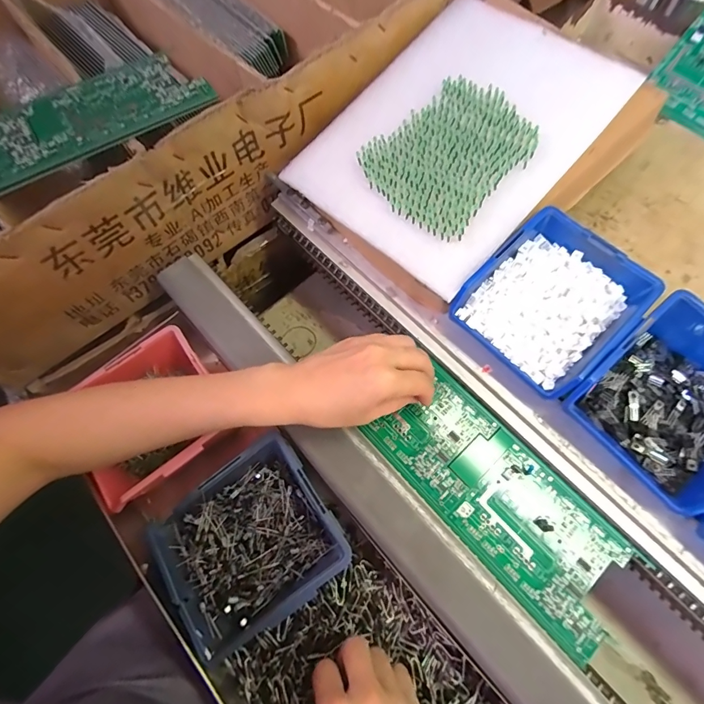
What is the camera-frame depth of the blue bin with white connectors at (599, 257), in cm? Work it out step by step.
Edge pixels: (615, 247), (512, 369)
Real size across the line of sight: about 13.9 cm
Size in pixels = sqrt((615 - 512)^2 + (369 - 247)^2) = 160 px
Focal length: about 390 px
Distance from the camera = focal length * real size / size in pixels = 390 * 13.9 / 160 = 33.9 cm
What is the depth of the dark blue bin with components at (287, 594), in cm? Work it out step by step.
Edge pixels: (170, 598), (321, 500)
Real size across the line of sight: about 14.8 cm
Size in pixels = sqrt((321 - 170)^2 + (598 - 500)^2) = 180 px
Distance from the camera = focal length * real size / size in pixels = 390 * 14.8 / 180 = 32.1 cm
